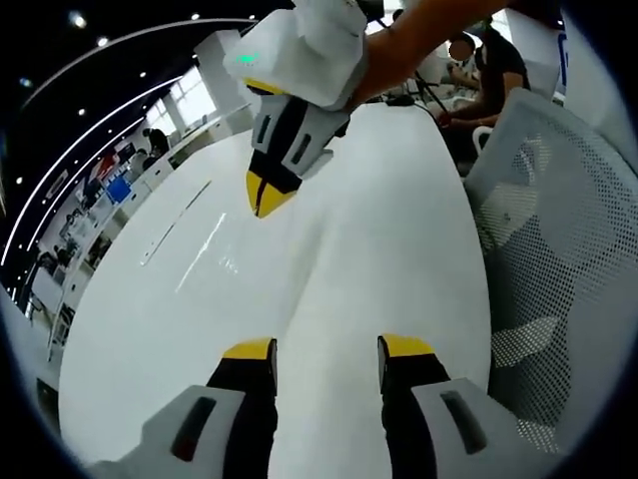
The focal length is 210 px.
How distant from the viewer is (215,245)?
31.2 cm

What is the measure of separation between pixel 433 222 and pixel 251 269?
0.224 meters

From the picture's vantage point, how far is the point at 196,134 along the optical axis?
2368 mm

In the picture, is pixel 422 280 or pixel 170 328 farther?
pixel 170 328

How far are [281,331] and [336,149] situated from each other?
365 millimetres

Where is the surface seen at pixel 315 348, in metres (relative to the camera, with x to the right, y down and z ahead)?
(-0.003, 0.094, 0.167)

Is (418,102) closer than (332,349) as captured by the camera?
No

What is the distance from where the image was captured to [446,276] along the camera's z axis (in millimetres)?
173

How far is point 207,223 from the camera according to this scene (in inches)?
14.45

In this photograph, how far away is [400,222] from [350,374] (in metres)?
0.171

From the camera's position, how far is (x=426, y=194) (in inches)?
9.90

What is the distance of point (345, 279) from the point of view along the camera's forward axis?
20.6cm

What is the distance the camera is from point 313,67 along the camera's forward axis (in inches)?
3.34

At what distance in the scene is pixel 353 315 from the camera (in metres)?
0.178

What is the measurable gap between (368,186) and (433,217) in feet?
0.358

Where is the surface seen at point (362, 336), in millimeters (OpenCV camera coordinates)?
(36, 81, 162)

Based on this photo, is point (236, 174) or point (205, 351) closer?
point (205, 351)

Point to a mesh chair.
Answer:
(559, 250)
